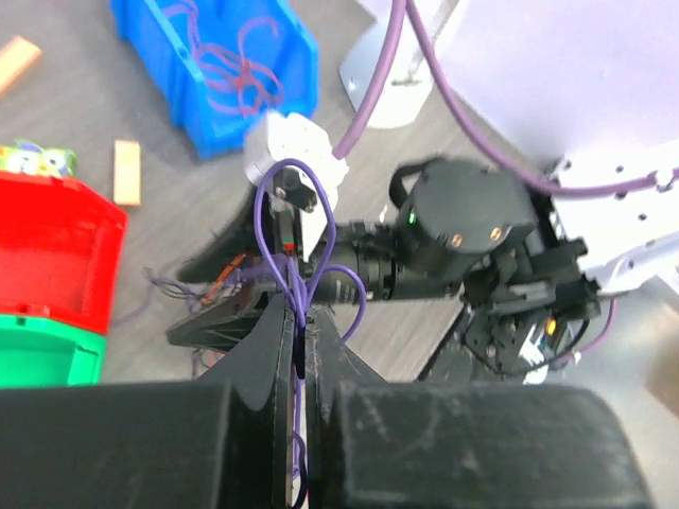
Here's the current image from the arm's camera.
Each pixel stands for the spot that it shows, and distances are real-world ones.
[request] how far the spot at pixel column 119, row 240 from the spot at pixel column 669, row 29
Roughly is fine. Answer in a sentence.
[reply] The vector from the spot at pixel column 119, row 240 to the spot at pixel column 669, row 29 has a length of 70 cm.
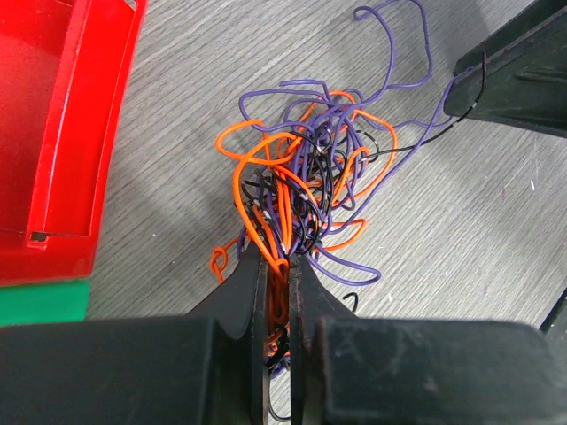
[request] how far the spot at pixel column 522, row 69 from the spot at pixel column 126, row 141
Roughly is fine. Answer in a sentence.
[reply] The vector from the spot at pixel column 522, row 69 to the spot at pixel column 126, row 141 has a length of 19 cm.
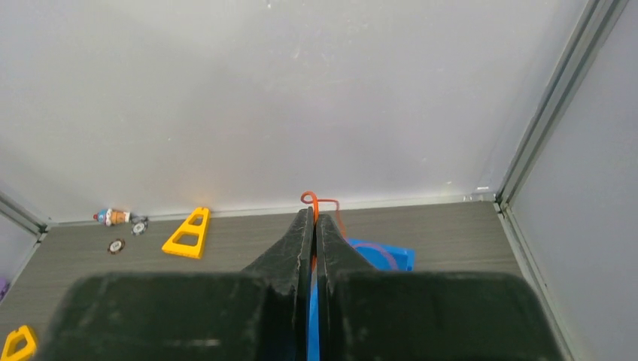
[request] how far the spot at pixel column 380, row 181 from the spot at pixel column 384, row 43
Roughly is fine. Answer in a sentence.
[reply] The vector from the spot at pixel column 380, row 181 to the spot at pixel column 384, row 43 has a length of 32 cm.
